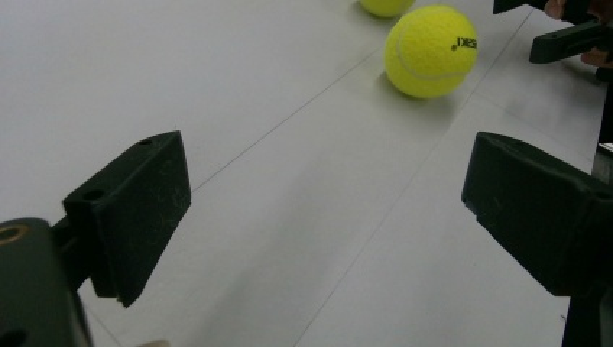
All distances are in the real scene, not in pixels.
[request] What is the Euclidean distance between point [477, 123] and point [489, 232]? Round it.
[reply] 20 centimetres
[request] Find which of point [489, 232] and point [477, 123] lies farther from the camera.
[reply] point [477, 123]
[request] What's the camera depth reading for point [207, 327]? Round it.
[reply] 13 centimetres
